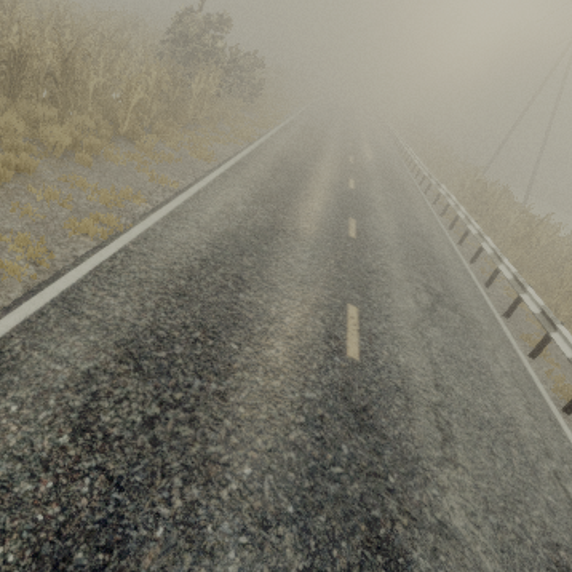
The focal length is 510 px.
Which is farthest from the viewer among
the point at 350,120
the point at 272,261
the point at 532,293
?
the point at 350,120

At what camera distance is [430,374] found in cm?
758

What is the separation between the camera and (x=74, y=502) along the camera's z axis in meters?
3.26

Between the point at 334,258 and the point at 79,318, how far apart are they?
20.2 ft

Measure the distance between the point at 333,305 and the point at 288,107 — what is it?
30.4 meters

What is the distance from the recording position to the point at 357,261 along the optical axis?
10856mm

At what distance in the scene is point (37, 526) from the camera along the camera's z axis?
9.85 ft

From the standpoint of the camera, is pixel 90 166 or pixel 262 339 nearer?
pixel 262 339

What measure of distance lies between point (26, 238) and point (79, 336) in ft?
7.15

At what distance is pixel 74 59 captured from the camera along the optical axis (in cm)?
1166

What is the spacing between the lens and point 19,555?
110 inches

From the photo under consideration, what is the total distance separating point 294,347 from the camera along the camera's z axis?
21.4 feet

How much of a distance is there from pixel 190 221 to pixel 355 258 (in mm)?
3690

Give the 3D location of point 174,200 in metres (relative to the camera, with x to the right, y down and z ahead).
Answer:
(-2.18, -1.62, 9.82)

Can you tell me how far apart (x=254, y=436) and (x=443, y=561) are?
189cm

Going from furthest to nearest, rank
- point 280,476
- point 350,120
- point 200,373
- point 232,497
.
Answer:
point 350,120
point 200,373
point 280,476
point 232,497

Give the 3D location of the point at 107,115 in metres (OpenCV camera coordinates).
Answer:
(-4.81, -4.51, 13.54)

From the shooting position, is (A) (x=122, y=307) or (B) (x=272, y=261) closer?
(A) (x=122, y=307)

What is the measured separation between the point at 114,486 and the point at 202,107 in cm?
1706

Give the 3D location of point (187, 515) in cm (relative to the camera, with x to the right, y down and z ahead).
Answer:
(-73, 169, 357)

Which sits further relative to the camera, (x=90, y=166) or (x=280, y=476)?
(x=90, y=166)

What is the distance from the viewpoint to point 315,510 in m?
4.19
